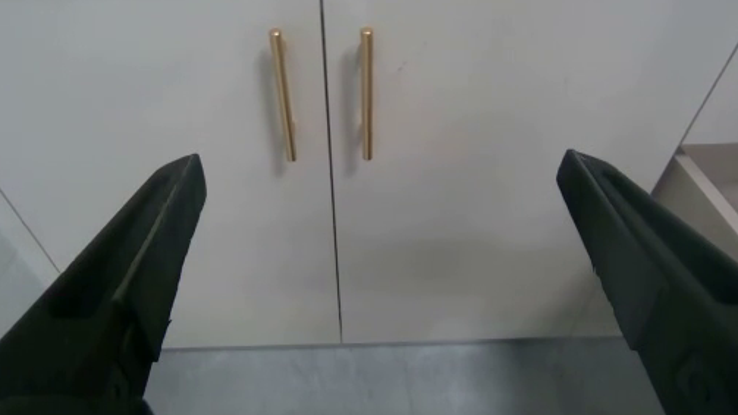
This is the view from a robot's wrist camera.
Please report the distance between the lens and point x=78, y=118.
Point x=78, y=118 sits about 47.9 centimeters away.
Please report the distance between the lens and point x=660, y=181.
Point x=660, y=181 sits about 64.4 centimeters away.
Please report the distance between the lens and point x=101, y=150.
Point x=101, y=150 sits about 51.3 centimeters away.
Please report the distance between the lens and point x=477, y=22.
Point x=477, y=22 sits about 44.3 centimeters away.
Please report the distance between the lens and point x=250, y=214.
Point x=250, y=214 sits about 61.1 centimeters away.
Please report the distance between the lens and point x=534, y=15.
Point x=534, y=15 sits about 44.2 centimeters away.
